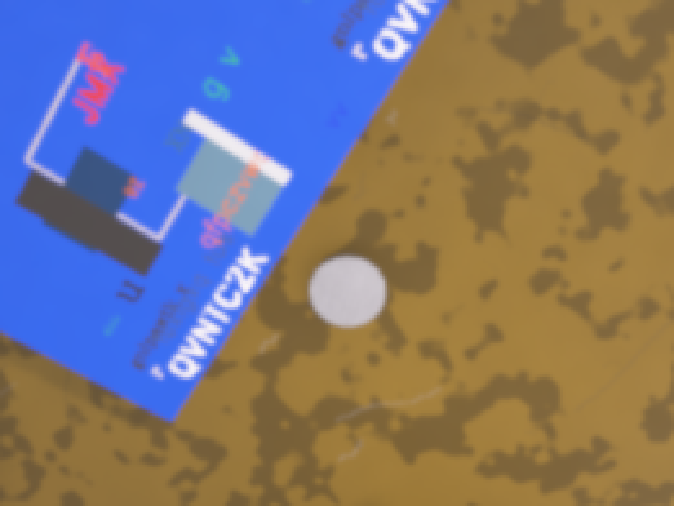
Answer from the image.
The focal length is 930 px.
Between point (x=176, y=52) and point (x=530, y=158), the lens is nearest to point (x=176, y=52).
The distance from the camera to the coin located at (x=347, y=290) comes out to 22.0 cm.
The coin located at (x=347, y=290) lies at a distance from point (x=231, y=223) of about 4.5 cm.
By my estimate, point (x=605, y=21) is 19.9 cm from the camera.
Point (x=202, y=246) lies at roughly 18.6 cm from the camera.
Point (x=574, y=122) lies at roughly 20.6 cm from the camera.
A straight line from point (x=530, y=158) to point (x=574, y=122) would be 1.2 cm long.
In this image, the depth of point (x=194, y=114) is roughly 17.8 cm.
